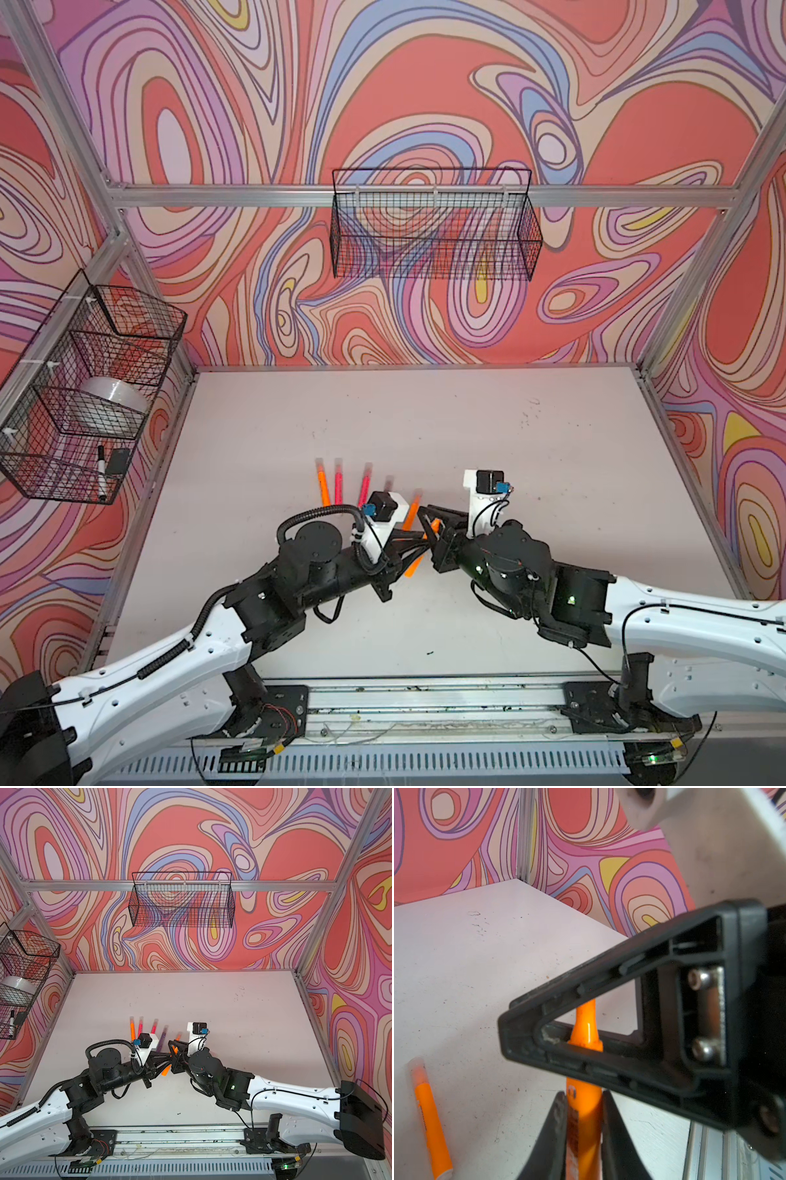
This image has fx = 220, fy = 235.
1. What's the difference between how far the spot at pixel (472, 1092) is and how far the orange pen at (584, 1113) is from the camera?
18.1 centimetres.
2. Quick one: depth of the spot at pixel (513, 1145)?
24.2 centimetres.
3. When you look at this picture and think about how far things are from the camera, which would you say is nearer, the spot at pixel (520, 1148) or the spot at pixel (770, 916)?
The spot at pixel (770, 916).
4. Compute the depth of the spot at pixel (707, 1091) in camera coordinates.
7.2 centimetres.
